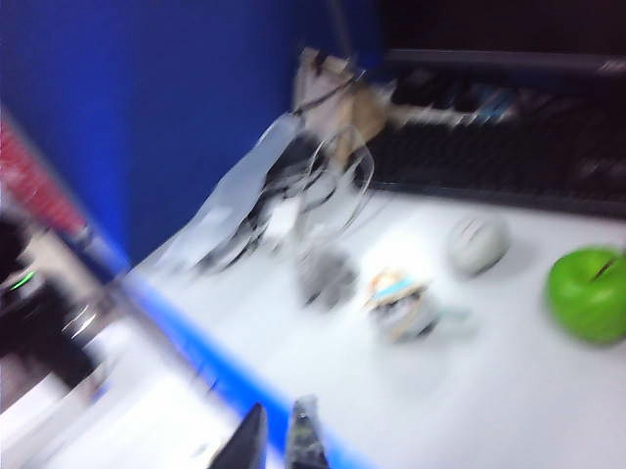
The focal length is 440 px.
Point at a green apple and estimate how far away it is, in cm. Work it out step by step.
Position in the image: (587, 292)
Edges: (584, 246), (584, 341)
Size in the image = 341 − 246 = 95 px
Real size ≈ 8.3 cm
Distance = focal length × real size / size in the image = 440 × 8.3 / 95 = 38.4 cm
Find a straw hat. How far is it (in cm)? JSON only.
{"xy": [393, 287], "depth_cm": 44.6}
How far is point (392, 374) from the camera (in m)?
0.442
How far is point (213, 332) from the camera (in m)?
0.562
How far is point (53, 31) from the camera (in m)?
0.562
